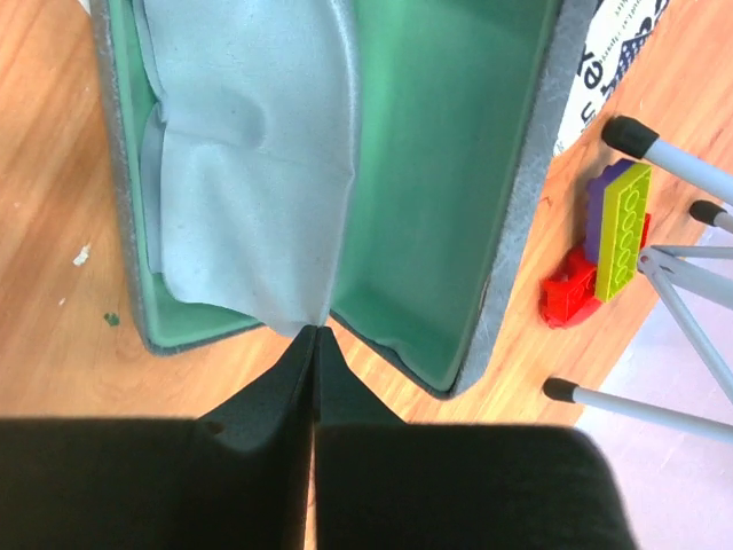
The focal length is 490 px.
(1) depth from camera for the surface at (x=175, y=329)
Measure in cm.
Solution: 15.2
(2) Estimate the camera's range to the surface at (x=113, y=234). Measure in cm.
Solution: 14.4
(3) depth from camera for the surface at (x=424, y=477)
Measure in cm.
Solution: 3.2
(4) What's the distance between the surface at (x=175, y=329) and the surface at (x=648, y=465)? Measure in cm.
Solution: 56.5
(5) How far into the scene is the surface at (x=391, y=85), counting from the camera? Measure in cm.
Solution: 13.6
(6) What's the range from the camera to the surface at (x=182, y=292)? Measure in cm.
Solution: 14.7
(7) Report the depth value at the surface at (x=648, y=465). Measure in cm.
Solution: 54.4
